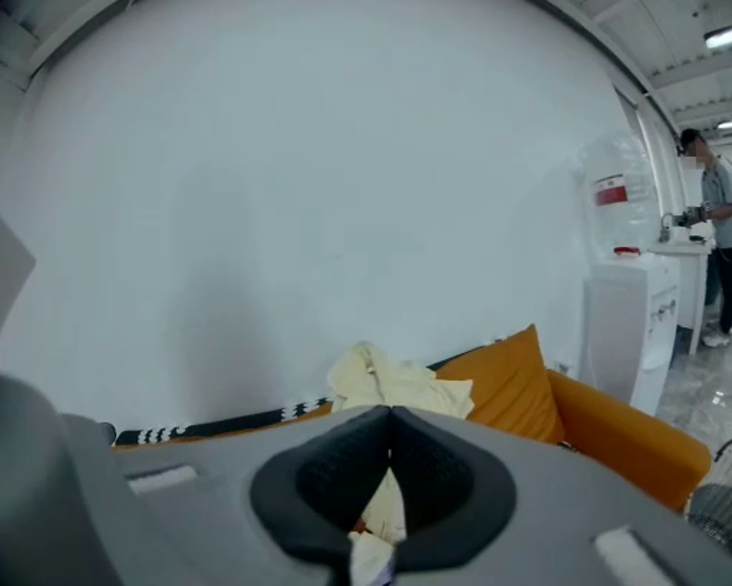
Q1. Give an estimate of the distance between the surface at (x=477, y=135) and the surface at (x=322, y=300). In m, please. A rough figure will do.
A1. I'd say 0.70 m.

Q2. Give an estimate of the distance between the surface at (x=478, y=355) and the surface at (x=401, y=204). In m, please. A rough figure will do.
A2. I'd say 0.46 m.

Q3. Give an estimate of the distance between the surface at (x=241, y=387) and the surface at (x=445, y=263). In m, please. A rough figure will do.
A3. I'd say 0.68 m.

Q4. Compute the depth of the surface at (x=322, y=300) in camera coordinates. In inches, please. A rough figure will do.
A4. Roughly 22 in.

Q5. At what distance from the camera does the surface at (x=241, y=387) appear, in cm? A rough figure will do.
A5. Depth: 55 cm.

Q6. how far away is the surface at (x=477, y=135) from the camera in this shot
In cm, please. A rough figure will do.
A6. The depth is 55 cm.

